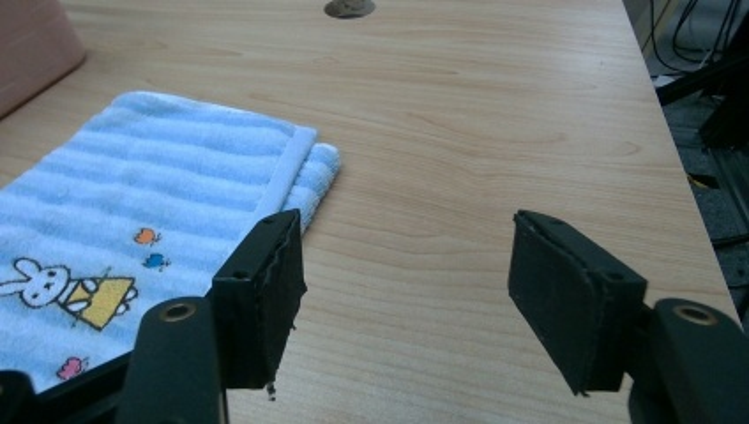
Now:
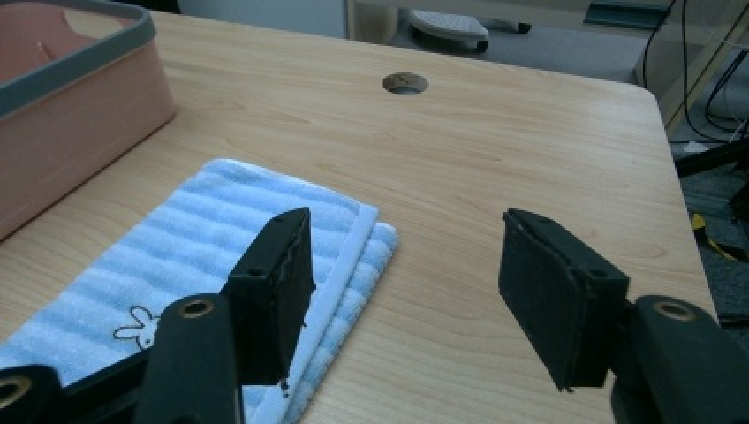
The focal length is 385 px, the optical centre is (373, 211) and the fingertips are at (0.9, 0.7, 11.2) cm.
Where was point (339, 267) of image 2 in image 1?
[270, 192]
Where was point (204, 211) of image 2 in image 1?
[111, 149]
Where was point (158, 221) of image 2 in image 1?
[53, 165]
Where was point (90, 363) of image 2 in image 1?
out of view
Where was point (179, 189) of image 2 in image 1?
[82, 130]
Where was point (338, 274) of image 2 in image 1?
[270, 201]
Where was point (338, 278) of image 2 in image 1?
[270, 205]
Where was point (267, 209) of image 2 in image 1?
[187, 141]
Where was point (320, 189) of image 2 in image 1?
[248, 114]
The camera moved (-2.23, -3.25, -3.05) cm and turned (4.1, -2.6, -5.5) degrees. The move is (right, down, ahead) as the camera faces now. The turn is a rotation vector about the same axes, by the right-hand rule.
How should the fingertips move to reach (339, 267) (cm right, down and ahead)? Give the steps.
Match in image 1: (270, 192)
Lens distortion: small
Corrected for the turn = (270, 192) rotated by (-4.1, 2.6, 5.5) degrees = (290, 211)
Parallax in y = 211 - 267 = -56 px
Pixels from centre = 211 - 211 = 0 px
Depth = (focal length * move down - pixels from centre * move ahead) / parallax = (385 * (-3.25) - 0 * (-3.05)) / (-56) = (-1251.25 - 0) / (-56) = -1251.25 / (-56) = 22.3 cm
Right of the camera = (x - centre x) * depth / focal length = (339 - 373) * 22.3 / 385 = -2.0 cm
Down from the camera = (y - centre y) * depth / focal length = (267 - 211) * 22.3 / 385 = 3.2 cm
Offset = (right, down, depth) - fingertips = (-2.0, 3.2, 22.3) - (0.9, 0.7, 11.2) = (-2.9, 2.5, 11.1) cm
Is that point where the fingertips would close? no
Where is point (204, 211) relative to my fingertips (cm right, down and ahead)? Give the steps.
Match in image 1: (111, 149)
Lens distortion: small
Corrected for the turn = (111, 149) rotated by (-4.1, 2.6, 5.5) degrees = (144, 155)
Parallax in x = 144 - 204 = -60 px
Pixels from centre = 144 - 373 = -229 px
Depth = (focal length * move right - pixels from centre * move ahead) / parallax = (385 * (-2.23) - (-229) * (-3.05)) / (-60) = (-858.55 - 698.45) / (-60) = -1557 / (-60) = 25.9 cm
Right of the camera = (x - centre x) * depth / focal length = (204 - 373) * 25.9 / 385 = -11.4 cm
Down from the camera = (y - centre y) * depth / focal length = (211 - 211) * 25.9 / 385 = 0.0 cm
Offset = (right, down, depth) - fingertips = (-11.4, 0.0, 25.9) - (0.9, 0.7, 11.2) = (-12.3, -0.7, 14.7) cm
Is that point where the fingertips would close? no
